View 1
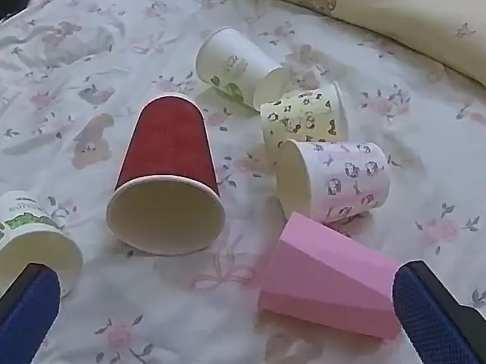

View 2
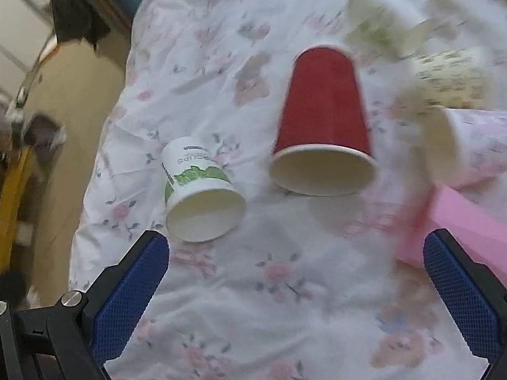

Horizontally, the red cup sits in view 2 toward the right.
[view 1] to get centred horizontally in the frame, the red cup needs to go right.
